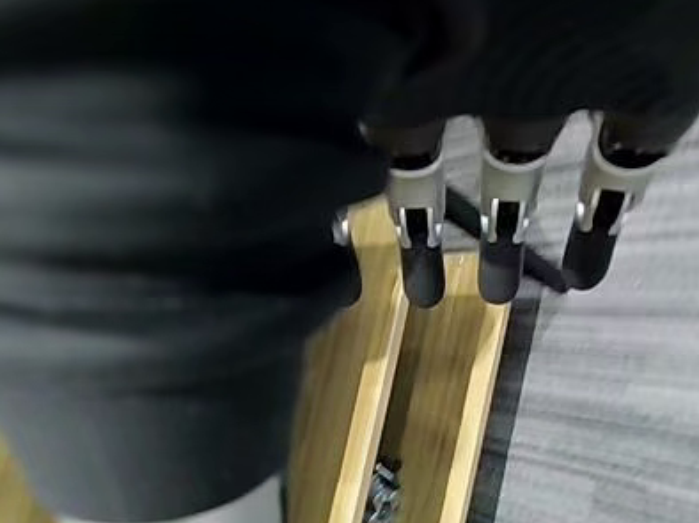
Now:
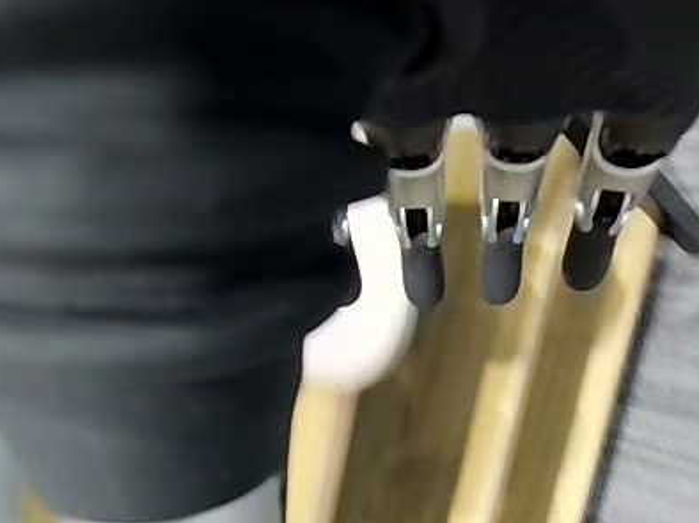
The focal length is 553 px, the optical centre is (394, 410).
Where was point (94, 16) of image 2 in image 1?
on the gripper
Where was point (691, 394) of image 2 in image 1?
[558, 402]
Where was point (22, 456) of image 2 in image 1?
on the gripper
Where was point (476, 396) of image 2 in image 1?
[354, 389]
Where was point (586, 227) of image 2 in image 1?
on the gripper
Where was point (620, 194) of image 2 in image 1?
on the gripper
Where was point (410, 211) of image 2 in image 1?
on the gripper
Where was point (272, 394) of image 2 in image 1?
on the gripper
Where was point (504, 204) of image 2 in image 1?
on the gripper
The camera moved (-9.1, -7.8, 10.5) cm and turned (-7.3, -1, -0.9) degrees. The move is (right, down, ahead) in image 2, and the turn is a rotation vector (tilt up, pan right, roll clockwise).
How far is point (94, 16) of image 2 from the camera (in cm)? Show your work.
Same point in image 1: it moves with the camera, so can't triangulate
Estimated depth ~ 3.7 cm
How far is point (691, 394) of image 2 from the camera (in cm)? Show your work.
Same point in image 1: (558, 402)
Lens distortion: small
Corrected for the turn = (558, 402) rotated by (7.3, 1, 0.9) degrees = (571, 333)
Parallax in x = 571 - 691 = -120 px
Pixels from centre = 571 - 394 = 177 px
Depth = (focal length * move right - pixels from centre * move ahead) / parallax = (553 * (-9.1) - 177 * 10.5) / (-120) = (-5032.3 - 1858.5) / (-120) = -6890.8 / (-120) = 57.4 cm
